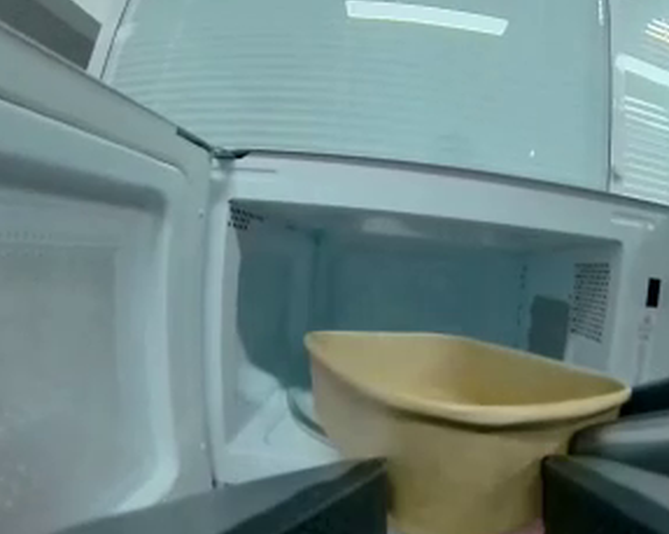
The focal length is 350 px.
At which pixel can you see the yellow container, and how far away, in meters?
(465, 388), 0.172 meters

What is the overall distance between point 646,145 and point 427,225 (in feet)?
2.074

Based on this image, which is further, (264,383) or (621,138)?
(621,138)

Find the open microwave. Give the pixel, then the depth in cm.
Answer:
(416, 292), 48.0 cm

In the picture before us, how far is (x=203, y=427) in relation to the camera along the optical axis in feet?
0.775

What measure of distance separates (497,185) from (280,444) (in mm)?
245

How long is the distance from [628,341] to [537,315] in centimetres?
16.5

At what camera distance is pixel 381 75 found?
1.981 feet

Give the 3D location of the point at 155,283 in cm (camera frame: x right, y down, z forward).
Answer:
(-9.7, 0.8, 19.5)

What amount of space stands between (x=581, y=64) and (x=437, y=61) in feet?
0.966

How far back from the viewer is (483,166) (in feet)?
1.859

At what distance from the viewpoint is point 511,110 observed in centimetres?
55.6

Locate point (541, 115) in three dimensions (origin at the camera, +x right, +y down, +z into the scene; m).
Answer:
(0.360, -0.294, 0.543)

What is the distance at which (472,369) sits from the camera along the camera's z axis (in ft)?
0.566

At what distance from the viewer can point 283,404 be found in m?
0.319

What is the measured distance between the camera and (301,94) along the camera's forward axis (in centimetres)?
63.2

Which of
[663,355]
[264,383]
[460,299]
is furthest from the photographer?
[460,299]

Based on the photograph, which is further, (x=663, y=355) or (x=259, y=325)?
(x=259, y=325)

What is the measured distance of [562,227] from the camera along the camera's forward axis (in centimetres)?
19.7
